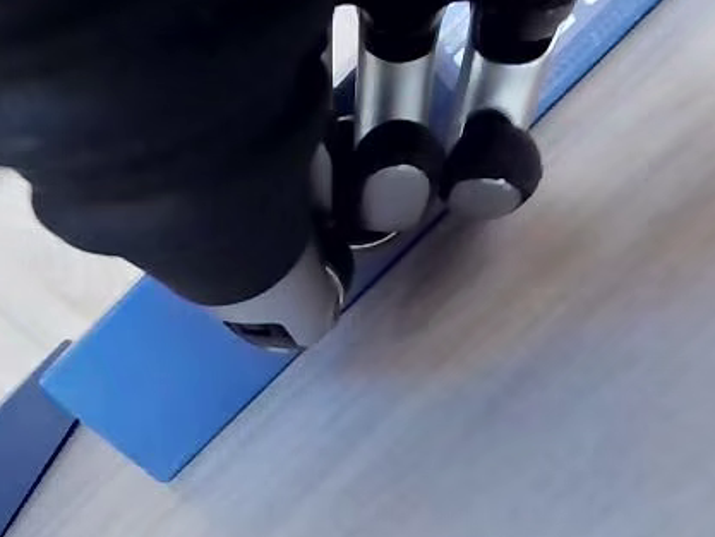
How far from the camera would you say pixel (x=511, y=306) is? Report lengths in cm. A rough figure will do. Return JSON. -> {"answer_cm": 10}
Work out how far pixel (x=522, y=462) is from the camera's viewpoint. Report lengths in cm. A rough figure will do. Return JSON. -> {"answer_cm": 7}
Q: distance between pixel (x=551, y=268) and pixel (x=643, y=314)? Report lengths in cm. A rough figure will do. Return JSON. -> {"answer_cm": 3}
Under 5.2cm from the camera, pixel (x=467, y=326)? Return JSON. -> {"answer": false}
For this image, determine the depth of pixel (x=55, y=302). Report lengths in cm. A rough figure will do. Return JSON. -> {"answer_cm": 32}
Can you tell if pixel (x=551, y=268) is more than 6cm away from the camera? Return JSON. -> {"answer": true}
